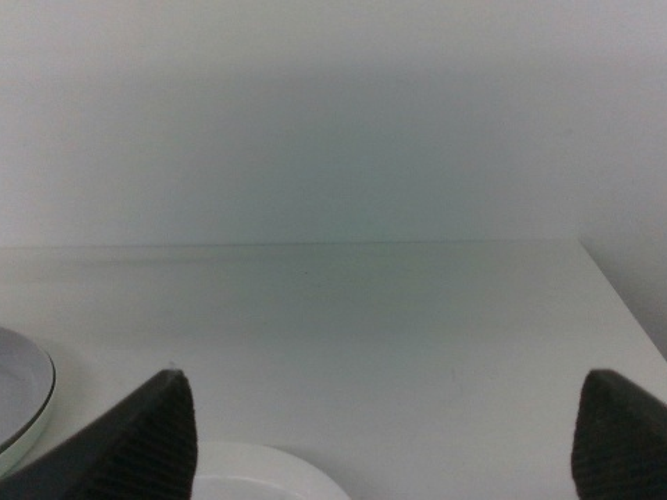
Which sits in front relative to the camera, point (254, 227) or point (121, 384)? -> Point (121, 384)
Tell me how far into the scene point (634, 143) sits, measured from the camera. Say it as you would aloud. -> Twenty-four inches
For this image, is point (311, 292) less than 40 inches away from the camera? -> Yes
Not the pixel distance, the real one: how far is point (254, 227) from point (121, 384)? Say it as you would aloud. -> Ten inches
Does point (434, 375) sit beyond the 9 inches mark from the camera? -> Yes
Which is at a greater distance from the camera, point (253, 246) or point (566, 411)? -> Point (253, 246)
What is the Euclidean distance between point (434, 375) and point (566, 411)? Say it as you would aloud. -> Four inches
